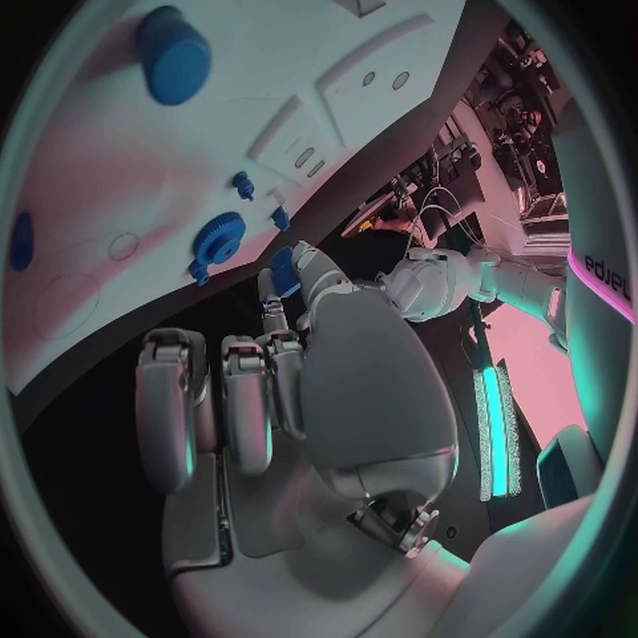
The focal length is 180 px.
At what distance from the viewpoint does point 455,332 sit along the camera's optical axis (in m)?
1.923

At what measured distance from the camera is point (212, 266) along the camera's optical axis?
21.9cm

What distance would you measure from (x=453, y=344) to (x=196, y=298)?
8.168 ft

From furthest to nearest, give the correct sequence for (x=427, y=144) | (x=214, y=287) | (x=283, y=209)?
1. (x=427, y=144)
2. (x=214, y=287)
3. (x=283, y=209)

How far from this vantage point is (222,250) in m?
0.165

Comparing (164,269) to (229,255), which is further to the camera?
(229,255)

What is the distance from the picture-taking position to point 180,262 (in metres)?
0.152

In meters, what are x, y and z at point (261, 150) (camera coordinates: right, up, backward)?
(-0.040, 0.101, -0.109)

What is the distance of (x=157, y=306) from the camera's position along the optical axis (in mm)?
180

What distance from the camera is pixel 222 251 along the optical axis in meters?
0.166

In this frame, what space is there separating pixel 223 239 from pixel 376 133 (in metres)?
0.225

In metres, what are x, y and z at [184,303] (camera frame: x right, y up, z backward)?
(-0.212, 0.020, -0.246)

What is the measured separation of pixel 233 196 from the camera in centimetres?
14.0

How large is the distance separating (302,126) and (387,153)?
11.16 inches

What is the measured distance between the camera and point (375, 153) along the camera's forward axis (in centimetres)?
26.1

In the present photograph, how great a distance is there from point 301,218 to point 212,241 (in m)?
0.214

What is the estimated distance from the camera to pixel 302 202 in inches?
10.30

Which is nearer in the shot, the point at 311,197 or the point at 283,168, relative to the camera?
the point at 283,168

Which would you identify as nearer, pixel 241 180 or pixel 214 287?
pixel 241 180

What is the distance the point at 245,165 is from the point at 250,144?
0.70 inches

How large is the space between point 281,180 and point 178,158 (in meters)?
0.119

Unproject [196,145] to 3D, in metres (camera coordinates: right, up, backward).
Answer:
(-0.069, 0.081, -0.072)

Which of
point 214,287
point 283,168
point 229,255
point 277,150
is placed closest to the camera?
point 277,150
